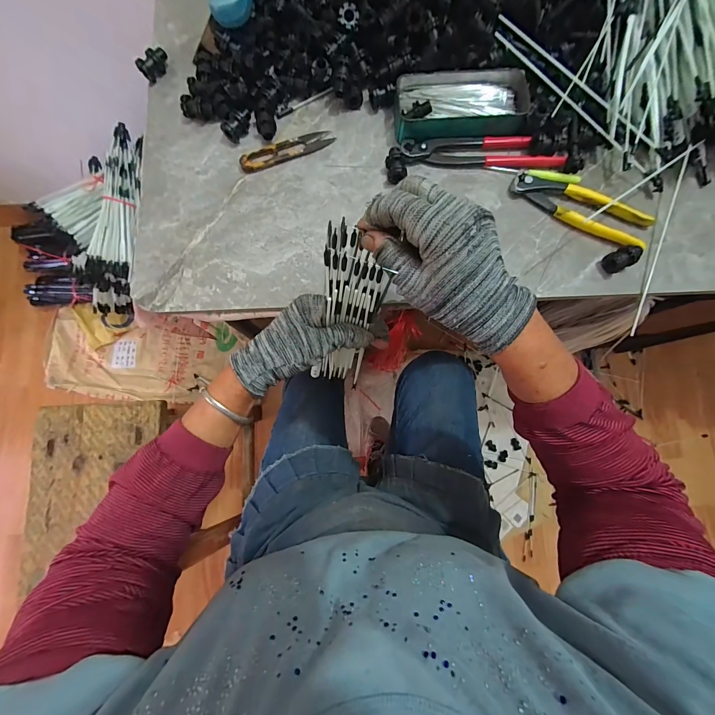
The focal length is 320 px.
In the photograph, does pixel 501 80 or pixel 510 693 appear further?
pixel 501 80

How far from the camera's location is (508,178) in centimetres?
39.7

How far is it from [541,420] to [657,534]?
96 millimetres

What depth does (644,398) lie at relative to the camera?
1137 millimetres

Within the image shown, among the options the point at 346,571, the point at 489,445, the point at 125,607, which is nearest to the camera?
the point at 125,607

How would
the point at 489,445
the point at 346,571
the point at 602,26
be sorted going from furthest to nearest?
the point at 489,445 > the point at 602,26 > the point at 346,571

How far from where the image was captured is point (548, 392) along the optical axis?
24.9 centimetres

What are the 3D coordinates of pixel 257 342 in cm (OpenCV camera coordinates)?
(-9.3, -1.4, 30.2)

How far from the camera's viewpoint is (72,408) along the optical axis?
0.621 metres

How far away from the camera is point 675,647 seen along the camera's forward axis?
16.1 centimetres

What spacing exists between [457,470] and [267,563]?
1.002 ft

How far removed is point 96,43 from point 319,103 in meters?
1.572

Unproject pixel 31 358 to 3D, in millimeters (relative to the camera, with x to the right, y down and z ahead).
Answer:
(-1200, 3, 1190)

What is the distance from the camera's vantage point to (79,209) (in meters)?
0.769

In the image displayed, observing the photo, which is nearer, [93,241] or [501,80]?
[501,80]

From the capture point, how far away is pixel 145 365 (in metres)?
1.164

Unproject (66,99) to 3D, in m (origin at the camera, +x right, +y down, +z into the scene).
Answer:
(-1.159, -1.028, 1.290)

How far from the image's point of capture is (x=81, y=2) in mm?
1189

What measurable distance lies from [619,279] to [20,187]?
6.482ft

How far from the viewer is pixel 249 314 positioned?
0.381 meters

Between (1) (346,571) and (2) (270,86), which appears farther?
(2) (270,86)

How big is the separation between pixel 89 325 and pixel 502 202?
1.375 m

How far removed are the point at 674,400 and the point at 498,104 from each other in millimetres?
1284
